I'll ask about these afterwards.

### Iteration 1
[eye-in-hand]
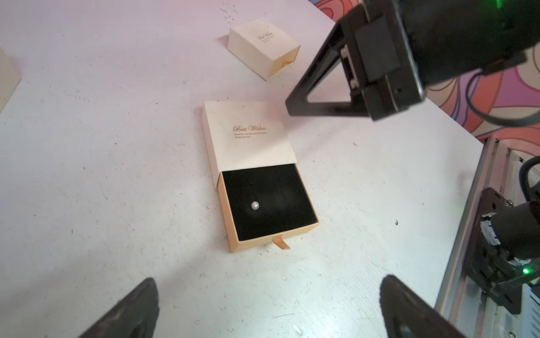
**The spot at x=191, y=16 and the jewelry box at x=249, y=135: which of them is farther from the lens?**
The spot at x=191, y=16.

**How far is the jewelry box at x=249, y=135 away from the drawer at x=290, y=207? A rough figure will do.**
9 centimeters.

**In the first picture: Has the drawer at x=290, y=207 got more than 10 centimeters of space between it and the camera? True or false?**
True.

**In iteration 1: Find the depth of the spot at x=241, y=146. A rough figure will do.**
24 centimeters.


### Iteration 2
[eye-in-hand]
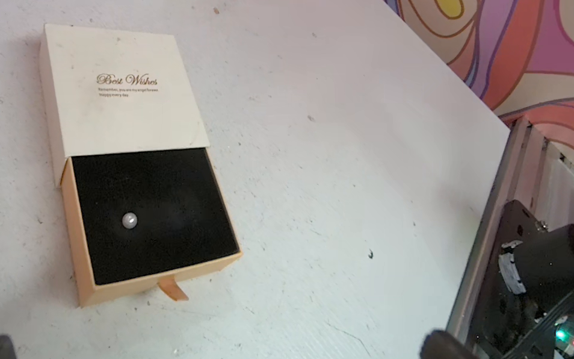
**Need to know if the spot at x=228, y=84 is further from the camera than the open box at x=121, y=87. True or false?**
True.

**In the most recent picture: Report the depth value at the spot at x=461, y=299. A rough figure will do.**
38 centimeters.

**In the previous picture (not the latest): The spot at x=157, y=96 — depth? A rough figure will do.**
28 centimeters.

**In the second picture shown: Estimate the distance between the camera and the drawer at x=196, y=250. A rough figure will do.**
23 centimeters.

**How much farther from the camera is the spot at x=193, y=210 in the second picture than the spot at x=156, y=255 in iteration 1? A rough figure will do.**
5 centimeters.

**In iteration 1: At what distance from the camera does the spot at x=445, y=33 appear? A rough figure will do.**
12 centimeters.

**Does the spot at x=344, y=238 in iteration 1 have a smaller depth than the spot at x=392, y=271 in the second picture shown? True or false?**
True.

